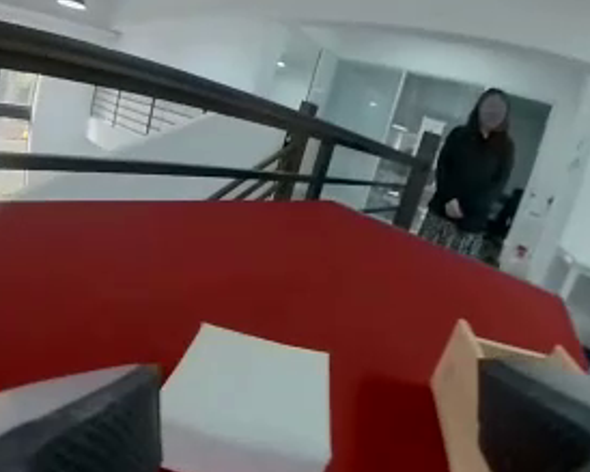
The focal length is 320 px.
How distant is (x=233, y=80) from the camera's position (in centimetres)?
396.7

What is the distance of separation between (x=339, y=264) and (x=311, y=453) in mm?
468

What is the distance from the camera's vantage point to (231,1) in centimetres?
388.8

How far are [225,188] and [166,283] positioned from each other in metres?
2.42

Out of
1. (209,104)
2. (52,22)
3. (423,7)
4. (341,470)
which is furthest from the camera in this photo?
(52,22)

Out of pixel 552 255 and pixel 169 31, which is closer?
pixel 552 255

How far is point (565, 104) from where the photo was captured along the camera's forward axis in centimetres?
309.9

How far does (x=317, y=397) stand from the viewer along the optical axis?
20.8 centimetres

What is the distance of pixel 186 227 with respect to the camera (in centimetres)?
60.4

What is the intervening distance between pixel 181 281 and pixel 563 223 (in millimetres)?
2889

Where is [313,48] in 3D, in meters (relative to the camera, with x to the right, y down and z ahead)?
(0.256, -3.049, 4.732)

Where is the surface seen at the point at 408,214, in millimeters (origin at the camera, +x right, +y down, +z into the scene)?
(925, -169, 2538)

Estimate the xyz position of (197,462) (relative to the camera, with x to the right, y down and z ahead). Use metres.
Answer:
(-0.060, 0.135, 0.173)

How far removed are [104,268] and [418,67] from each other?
5.14 meters

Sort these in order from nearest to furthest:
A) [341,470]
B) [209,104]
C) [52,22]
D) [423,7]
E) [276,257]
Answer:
1. [341,470]
2. [276,257]
3. [209,104]
4. [423,7]
5. [52,22]

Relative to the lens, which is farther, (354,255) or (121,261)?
(354,255)

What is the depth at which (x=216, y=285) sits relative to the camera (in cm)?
44.0

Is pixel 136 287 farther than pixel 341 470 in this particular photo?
Yes

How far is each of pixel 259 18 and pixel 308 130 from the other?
349.4 centimetres

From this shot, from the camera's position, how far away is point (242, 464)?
0.552 ft

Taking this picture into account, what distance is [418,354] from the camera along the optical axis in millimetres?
384

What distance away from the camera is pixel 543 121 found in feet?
11.71

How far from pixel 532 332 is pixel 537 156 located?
4.11 m
